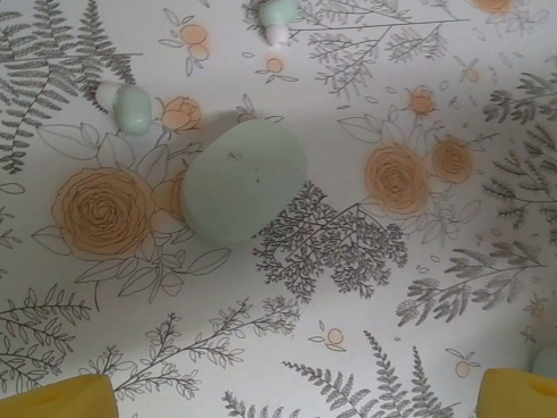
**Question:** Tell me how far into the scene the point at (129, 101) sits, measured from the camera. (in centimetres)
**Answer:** 19.6 cm

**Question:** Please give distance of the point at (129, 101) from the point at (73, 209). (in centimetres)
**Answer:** 5.2 cm

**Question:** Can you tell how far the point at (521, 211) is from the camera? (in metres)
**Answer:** 0.262 m

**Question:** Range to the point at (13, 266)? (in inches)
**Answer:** 6.8 in

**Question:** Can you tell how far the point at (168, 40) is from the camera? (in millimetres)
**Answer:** 220 mm

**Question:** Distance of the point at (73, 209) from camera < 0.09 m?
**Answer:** No

